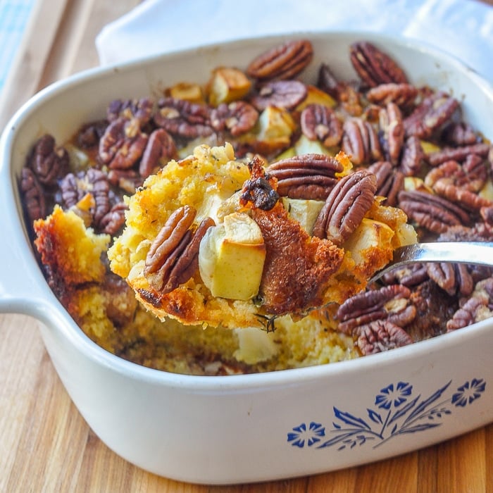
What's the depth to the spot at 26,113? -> 41.6 cm.
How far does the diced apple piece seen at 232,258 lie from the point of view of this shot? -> 31.6 cm.
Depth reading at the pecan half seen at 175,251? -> 32.4 cm.
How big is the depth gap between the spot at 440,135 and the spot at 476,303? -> 8.1 cm.
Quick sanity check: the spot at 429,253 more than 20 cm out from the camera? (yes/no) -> Yes.
